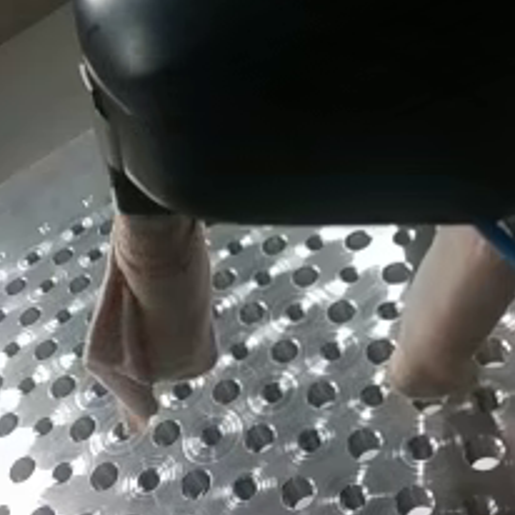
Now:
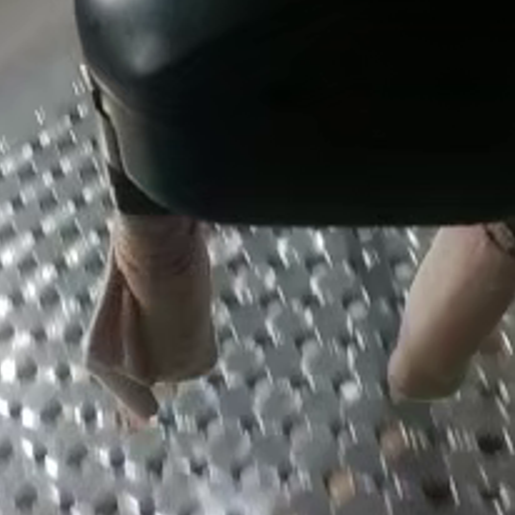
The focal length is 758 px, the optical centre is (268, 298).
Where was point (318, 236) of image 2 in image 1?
[382, 321]
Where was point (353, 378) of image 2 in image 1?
[422, 496]
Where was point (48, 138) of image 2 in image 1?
[91, 222]
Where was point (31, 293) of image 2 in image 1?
[43, 380]
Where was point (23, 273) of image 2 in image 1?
[40, 357]
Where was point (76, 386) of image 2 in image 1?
[75, 490]
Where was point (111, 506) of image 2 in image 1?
out of view
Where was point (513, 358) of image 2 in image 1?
out of view
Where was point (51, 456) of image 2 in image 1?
out of view
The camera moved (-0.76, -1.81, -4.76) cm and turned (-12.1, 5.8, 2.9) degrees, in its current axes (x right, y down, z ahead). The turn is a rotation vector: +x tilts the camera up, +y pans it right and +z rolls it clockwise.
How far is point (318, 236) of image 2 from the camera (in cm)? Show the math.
Match in image 1: (382, 321)
Lens distortion: small
Corrected for the turn = (382, 321) rotated by (12.1, -5.8, -2.9) degrees = (302, 156)
Disparity in y = 156 − 236 = -80 px
Pixels from centre = 156 − 298 = -142 px
Depth = (focal length × move down − pixels from centre × move ahead) ÷ disparity = (758 × (-1.81) − (-142) × (-4.76)) ÷ (-80) = (-1371.98 − 675.92) ÷ (-80) = -2047.9 ÷ (-80) = 25.6 cm
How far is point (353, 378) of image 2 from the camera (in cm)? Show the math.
Match in image 1: (422, 496)
Lens distortion: small
Corrected for the turn = (422, 496) rotated by (12.1, -5.8, -2.9) degrees = (345, 324)
Disparity in y = 324 − 378 = -54 px
Pixels from centre = 324 − 298 = 26 px
Depth = (focal length × move down − pixels from centre × move ahead) ÷ disparity = (758 × (-1.81) − 26 × (-4.76)) ÷ (-54) = (-1371.98 − (-123.76)) ÷ (-54) = -1248.22 ÷ (-54) = 23.1 cm
